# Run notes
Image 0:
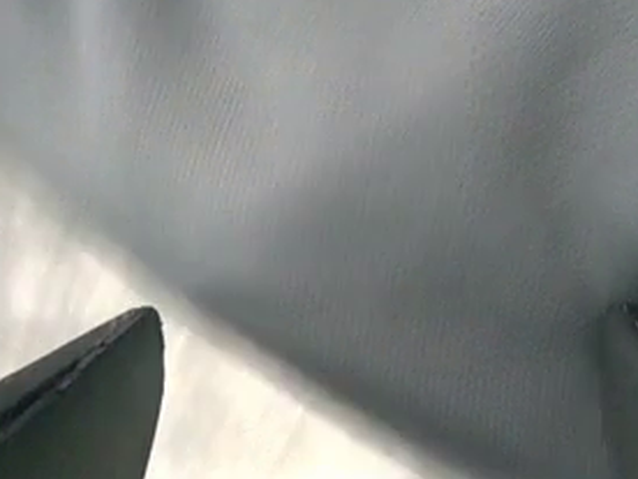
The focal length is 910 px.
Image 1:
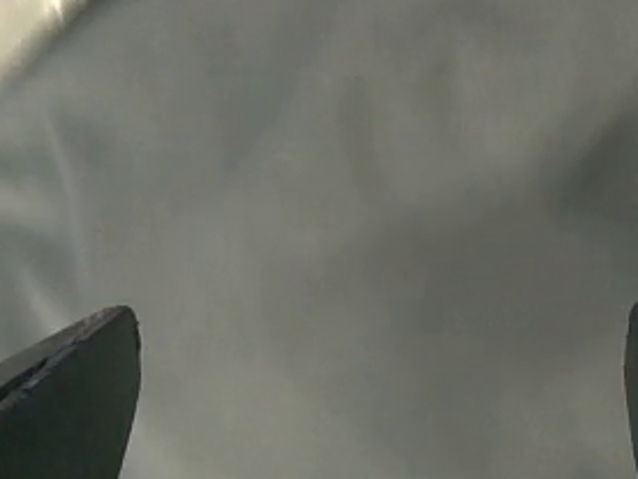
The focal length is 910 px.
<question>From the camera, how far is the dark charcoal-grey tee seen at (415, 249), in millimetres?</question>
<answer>215 mm</answer>
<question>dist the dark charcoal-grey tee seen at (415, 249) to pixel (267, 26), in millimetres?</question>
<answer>65 mm</answer>
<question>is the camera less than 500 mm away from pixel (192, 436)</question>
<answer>Yes</answer>
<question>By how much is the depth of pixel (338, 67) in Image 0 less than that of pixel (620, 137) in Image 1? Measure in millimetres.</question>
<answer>45 mm</answer>
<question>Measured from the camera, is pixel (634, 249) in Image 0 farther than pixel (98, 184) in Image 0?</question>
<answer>No</answer>
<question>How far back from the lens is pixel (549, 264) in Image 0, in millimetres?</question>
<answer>150 mm</answer>
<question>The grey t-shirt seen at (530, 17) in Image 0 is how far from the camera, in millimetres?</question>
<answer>137 mm</answer>
